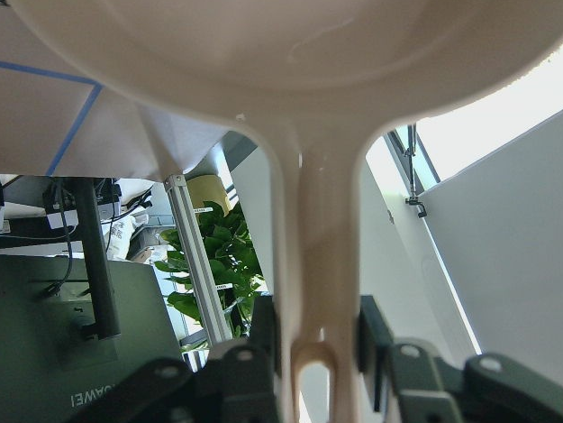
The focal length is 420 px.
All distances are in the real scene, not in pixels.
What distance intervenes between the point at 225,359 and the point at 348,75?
0.134m

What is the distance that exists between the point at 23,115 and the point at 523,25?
56.5 cm

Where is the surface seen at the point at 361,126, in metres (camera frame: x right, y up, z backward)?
(0.027, 0.029, -0.144)

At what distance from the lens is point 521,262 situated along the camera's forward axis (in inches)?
61.61

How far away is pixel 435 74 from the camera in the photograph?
16.3 cm

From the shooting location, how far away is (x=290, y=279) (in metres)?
0.144

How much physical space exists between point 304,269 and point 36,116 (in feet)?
1.738

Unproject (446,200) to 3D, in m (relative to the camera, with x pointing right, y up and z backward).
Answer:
(0.691, 0.045, -1.757)

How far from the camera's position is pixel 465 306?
1759 millimetres

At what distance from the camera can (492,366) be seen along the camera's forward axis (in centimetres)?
10.1

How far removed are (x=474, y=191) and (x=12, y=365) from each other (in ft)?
5.222

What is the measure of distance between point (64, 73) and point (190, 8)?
1.266 feet

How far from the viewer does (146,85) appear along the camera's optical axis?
0.150m

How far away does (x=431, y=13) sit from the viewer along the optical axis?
179 mm

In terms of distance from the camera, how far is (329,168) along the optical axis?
0.142 metres

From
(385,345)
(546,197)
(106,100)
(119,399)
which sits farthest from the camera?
(546,197)

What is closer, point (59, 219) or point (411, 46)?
point (411, 46)

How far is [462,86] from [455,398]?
0.106m

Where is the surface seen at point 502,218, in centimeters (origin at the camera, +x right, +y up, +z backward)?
(84.3, -2.8, -159.7)

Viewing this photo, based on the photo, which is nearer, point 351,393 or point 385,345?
point 385,345

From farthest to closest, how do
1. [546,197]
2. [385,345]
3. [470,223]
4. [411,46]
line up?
[470,223] → [546,197] → [411,46] → [385,345]

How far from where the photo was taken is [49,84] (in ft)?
1.633

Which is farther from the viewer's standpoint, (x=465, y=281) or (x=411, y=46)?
(x=465, y=281)
